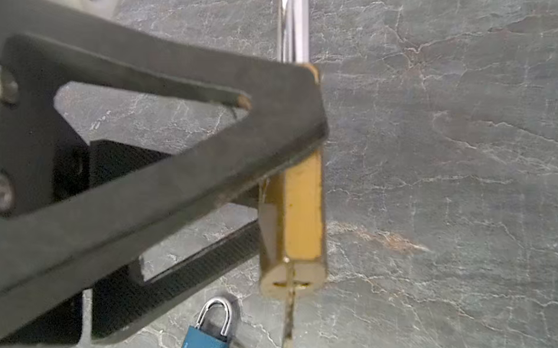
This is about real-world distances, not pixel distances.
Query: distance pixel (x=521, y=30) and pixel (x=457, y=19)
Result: About 50 mm
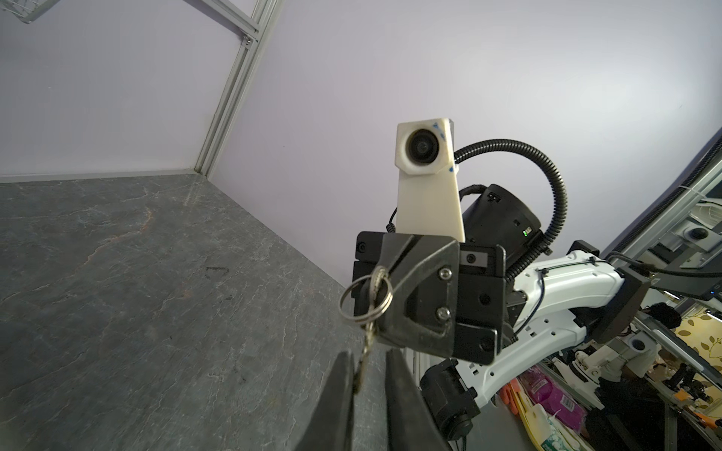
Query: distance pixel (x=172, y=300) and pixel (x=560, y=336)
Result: About 591 mm
